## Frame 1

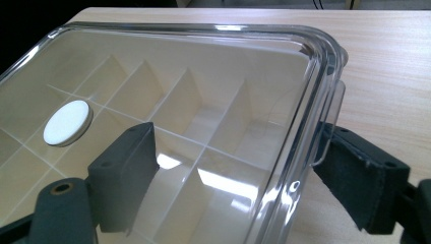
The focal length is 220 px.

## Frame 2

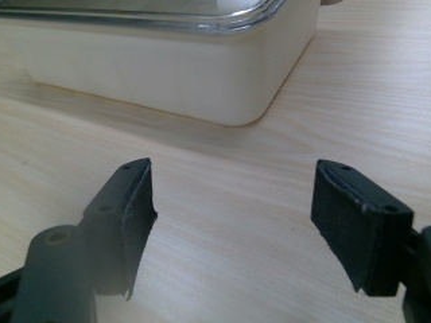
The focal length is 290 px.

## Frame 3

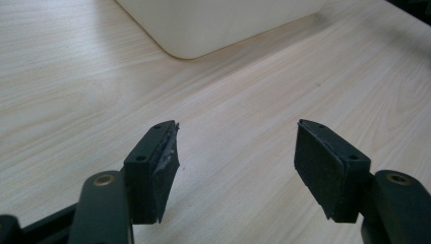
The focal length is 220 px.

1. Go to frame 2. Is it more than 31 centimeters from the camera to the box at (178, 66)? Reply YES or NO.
NO
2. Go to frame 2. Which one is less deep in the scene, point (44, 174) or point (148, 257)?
point (148, 257)
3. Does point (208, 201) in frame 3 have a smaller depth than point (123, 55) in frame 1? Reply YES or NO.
YES
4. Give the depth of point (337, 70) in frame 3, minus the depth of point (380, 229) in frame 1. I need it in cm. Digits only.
19.4
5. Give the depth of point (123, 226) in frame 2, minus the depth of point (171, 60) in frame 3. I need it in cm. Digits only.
-13.3
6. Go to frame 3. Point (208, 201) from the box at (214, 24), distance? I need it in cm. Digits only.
14.1
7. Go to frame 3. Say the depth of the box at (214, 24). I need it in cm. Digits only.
18.5
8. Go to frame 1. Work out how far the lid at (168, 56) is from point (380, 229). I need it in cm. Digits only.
18.6
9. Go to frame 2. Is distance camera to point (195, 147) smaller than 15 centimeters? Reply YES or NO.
NO
